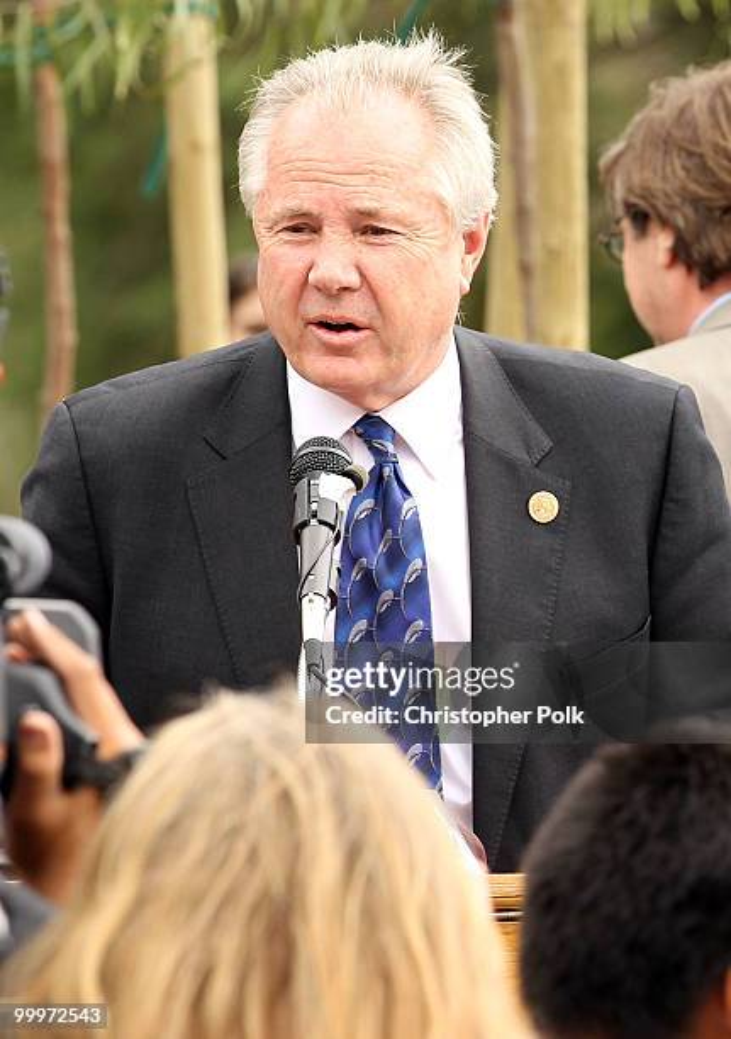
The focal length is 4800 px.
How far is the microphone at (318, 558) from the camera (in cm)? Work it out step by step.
Edge pixels: (312, 437), (322, 692)
Actual span parallel to the image plane: about 31.5 cm
Span in pixels = sqrt((322 - 312)^2 + (692 - 437)^2) = 255 px
Depth = focal length * actual span / span in pixels = 4800 * 31.5 / 255 = 592.9 cm
